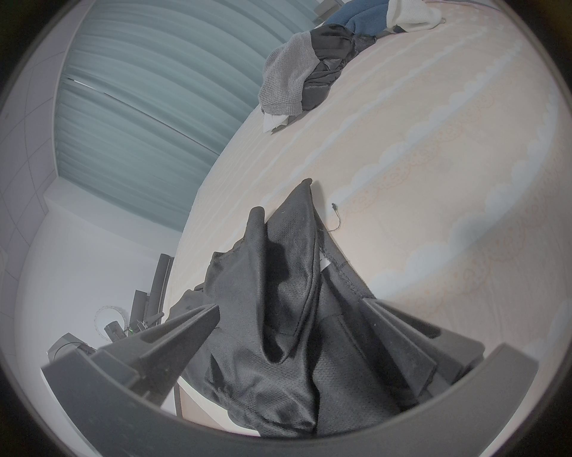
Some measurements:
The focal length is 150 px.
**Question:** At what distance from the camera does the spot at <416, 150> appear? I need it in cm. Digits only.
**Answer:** 8.2

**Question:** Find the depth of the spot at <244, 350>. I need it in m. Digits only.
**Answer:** 0.114

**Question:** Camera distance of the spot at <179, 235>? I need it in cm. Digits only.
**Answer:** 228.0

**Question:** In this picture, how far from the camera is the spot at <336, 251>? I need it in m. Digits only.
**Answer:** 0.106

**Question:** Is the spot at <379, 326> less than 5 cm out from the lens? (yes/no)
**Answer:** No.

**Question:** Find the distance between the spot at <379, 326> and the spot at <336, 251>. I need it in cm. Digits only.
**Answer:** 5.6

